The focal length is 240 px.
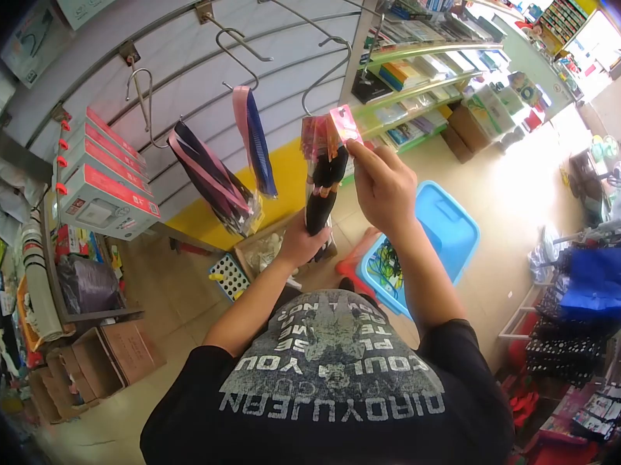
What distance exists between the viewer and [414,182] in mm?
268

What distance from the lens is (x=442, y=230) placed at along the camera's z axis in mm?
962

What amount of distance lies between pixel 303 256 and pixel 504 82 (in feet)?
5.666

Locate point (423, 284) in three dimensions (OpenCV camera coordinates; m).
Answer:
(0.164, 0.076, 0.312)

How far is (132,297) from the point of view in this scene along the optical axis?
1293 mm

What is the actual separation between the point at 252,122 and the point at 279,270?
10.42 inches

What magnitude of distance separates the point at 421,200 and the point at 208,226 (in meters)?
0.907

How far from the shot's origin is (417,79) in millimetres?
813

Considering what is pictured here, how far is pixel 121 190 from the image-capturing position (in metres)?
0.242

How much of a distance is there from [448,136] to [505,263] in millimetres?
1290

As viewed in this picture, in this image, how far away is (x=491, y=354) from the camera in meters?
1.393

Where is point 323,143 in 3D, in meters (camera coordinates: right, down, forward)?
(0.016, -0.117, 0.298)

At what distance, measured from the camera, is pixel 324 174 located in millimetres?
342

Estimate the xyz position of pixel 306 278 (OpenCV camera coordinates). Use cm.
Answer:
(-2.4, 29.5, 150.2)

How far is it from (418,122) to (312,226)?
61.47 inches

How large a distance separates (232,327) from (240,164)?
46.1 cm

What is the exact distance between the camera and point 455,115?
144.3 cm

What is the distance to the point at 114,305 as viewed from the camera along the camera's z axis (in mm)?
1207
